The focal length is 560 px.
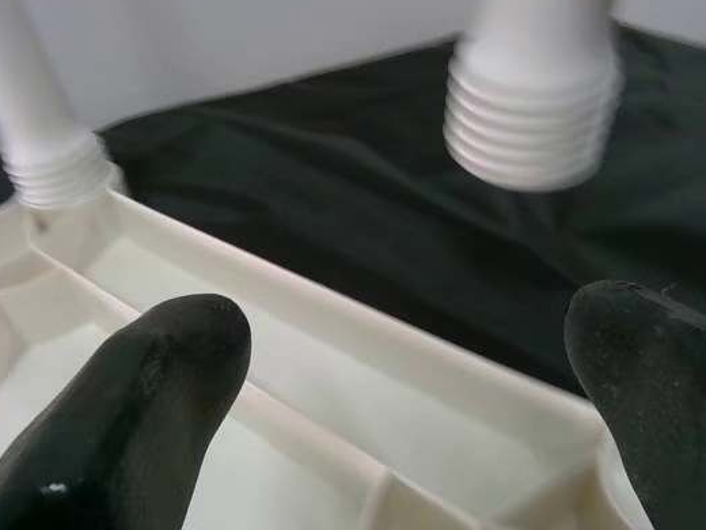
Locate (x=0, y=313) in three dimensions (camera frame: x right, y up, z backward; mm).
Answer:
(-151, -21, -239)

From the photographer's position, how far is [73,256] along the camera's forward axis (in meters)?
0.26

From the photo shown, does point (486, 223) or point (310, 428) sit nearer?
point (310, 428)

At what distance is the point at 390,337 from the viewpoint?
0.673ft

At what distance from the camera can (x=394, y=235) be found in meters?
0.29

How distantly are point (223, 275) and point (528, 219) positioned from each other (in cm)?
15.7

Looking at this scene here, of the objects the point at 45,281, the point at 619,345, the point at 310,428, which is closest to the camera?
the point at 619,345

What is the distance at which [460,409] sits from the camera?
188 mm

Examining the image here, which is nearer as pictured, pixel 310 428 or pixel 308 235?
pixel 310 428

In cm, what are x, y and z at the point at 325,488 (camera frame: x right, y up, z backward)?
(-0.9, -6.8, -17.0)

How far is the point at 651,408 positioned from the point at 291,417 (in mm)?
132

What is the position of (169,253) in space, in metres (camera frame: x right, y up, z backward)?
(-0.087, 0.006, -0.265)

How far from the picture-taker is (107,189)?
0.28 m

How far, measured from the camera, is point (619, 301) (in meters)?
0.09

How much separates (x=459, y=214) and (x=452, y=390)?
0.429 feet

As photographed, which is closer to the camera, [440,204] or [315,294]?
[315,294]

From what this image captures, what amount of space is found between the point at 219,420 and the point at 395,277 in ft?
0.56

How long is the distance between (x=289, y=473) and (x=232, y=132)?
0.30 metres

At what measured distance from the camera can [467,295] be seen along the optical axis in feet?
0.80

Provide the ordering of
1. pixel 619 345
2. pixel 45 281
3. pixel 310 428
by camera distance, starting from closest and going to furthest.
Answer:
pixel 619 345, pixel 310 428, pixel 45 281

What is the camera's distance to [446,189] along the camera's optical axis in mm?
321

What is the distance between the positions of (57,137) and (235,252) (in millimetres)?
104

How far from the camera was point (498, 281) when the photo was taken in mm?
250
